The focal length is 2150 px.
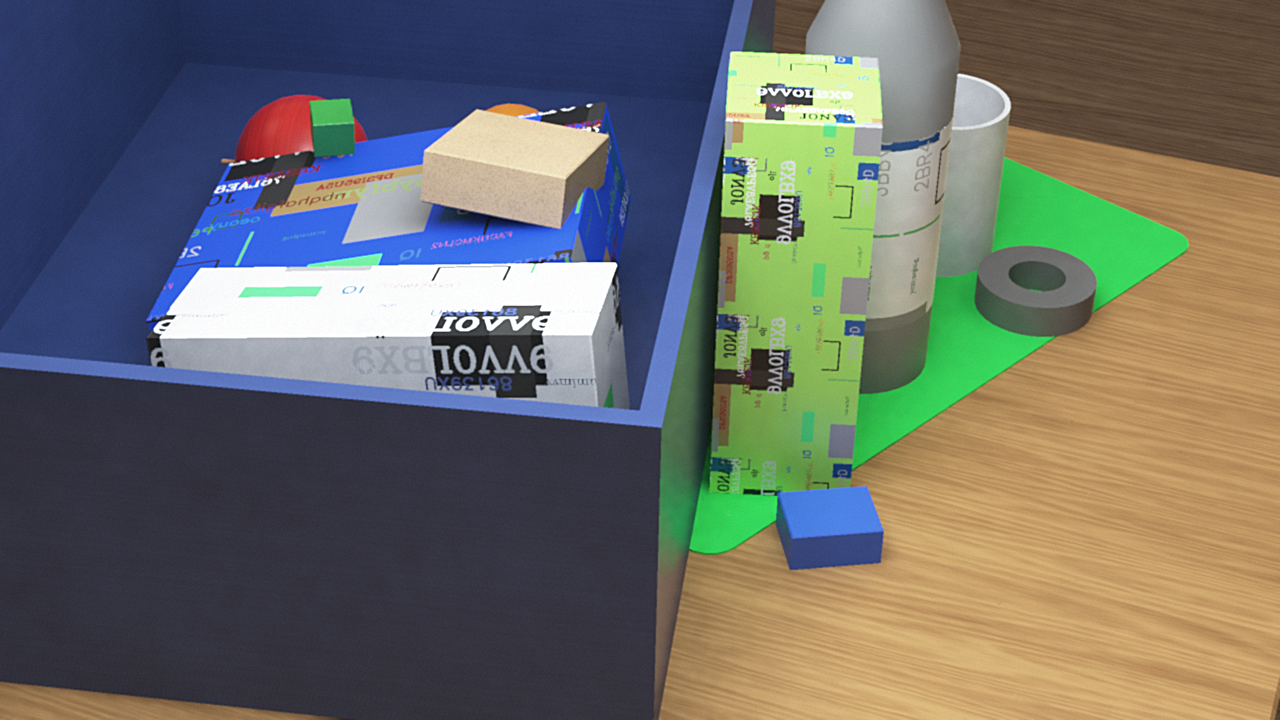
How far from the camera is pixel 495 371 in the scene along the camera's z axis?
2.918ft

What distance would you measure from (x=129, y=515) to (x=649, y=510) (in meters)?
0.21

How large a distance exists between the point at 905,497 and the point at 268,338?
339 mm

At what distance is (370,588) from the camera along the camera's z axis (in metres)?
0.88

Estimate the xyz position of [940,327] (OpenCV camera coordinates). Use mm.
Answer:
(166, -18, 1186)

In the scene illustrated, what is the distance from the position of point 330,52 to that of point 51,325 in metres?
0.33

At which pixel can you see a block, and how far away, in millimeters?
[332, 127], 1120 millimeters

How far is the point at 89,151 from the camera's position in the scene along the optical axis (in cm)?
127.1

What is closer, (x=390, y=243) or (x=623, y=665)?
(x=623, y=665)

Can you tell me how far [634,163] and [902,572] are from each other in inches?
15.98

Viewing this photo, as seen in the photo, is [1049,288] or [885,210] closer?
[885,210]

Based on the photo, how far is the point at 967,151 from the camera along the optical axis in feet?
3.88

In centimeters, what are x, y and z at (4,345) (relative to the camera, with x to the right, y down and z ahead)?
(-34.1, -0.8, 115.1)

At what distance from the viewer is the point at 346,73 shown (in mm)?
1421

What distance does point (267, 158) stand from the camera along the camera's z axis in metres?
1.16

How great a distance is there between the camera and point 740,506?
1.05 metres

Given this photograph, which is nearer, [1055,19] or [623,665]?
[623,665]

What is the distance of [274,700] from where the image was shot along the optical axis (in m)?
0.92
